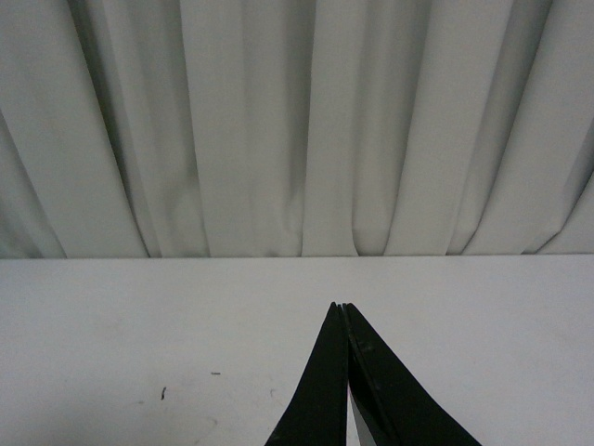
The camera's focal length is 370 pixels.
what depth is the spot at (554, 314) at The camera is 47.7 cm from the spot at (554, 314).
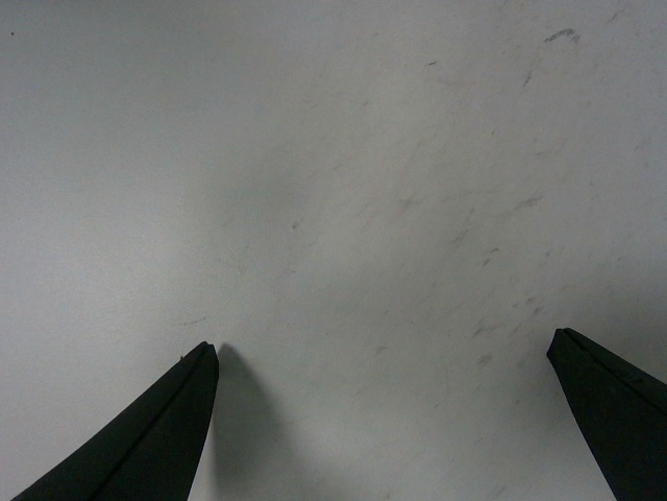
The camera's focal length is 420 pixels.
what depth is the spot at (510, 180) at The camera is 10.9 cm from the spot at (510, 180).
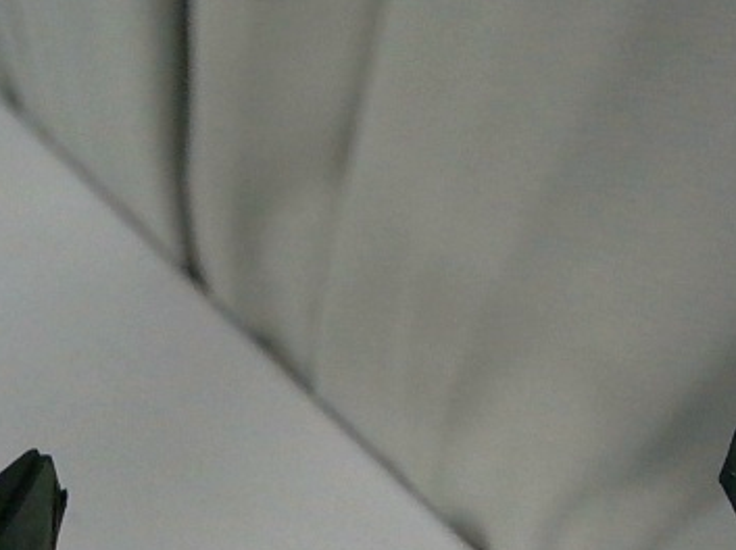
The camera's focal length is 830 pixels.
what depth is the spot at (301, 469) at The camera is 37.3 cm from the spot at (301, 469).
